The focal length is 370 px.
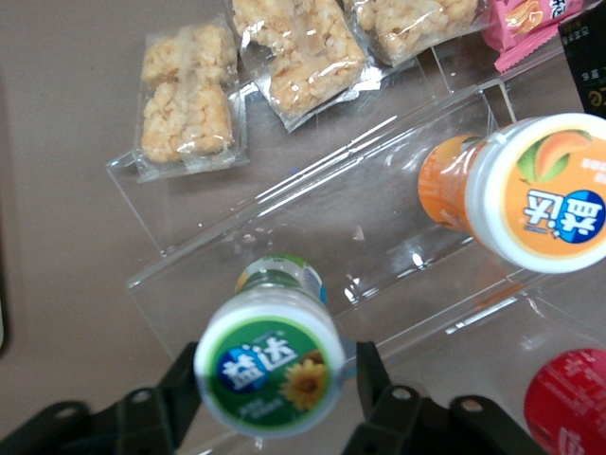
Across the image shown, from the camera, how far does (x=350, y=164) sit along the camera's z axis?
0.941 ft

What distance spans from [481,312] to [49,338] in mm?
363

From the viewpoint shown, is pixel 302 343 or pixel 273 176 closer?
pixel 302 343

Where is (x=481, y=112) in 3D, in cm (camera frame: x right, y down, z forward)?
(13.4, -8.9, 27.8)

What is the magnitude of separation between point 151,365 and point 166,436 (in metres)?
0.27

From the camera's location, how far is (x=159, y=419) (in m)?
0.09

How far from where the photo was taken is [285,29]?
0.24 meters

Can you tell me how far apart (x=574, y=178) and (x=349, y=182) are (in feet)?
0.58

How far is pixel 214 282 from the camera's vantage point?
0.994 feet

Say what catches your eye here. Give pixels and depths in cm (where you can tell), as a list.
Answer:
- clear acrylic stepped rack (398, 257)
- small round green-lidded gum jar (270, 364): 13.0 cm

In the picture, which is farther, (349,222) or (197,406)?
(349,222)

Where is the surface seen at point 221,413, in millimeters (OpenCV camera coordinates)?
(-32, 68, 133)

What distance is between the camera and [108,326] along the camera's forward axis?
30.9 cm

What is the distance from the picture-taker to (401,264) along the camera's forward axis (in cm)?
29.9

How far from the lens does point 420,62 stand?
27.4cm

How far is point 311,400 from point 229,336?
0.125 ft

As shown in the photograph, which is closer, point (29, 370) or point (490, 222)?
point (490, 222)

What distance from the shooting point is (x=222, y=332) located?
0.419ft
